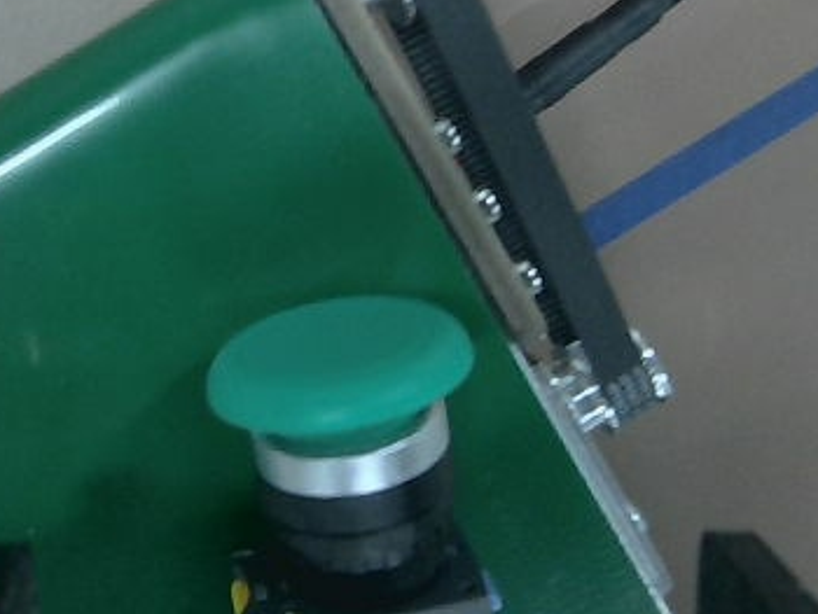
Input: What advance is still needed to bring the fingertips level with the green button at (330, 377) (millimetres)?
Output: 10 millimetres
